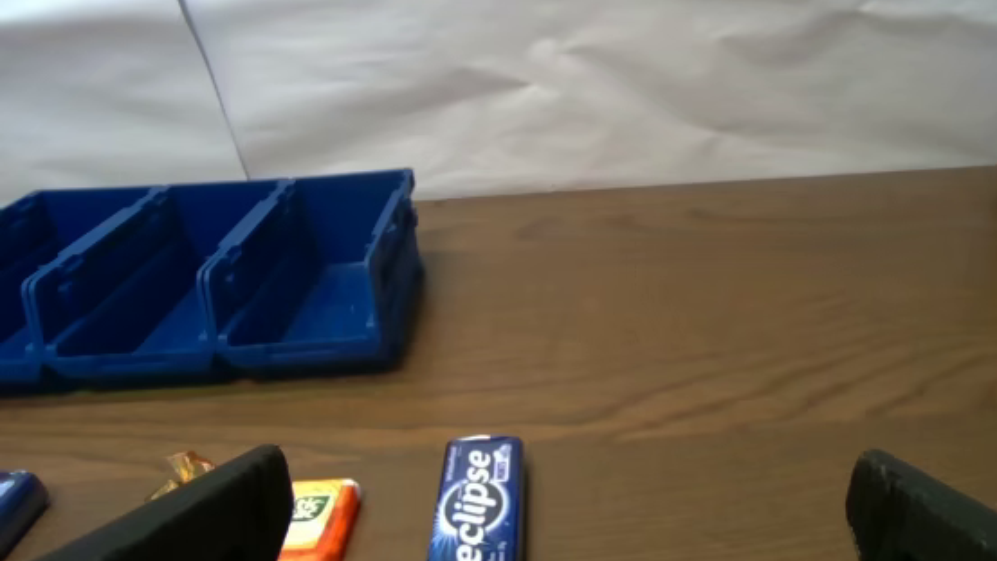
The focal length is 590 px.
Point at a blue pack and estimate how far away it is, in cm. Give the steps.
Position in the image: (478, 518)
Endpoints: (436, 509), (523, 511)
Size in pixels = √((523 - 436)² + (511 - 509)²) = 87 px
Actual size ≈ 3.9 cm
Depth = focal length · actual size / size in pixels = 590 · 3.9 / 87 = 26.4 cm
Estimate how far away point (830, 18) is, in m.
0.552
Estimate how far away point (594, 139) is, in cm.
59.9
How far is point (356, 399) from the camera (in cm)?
36.4
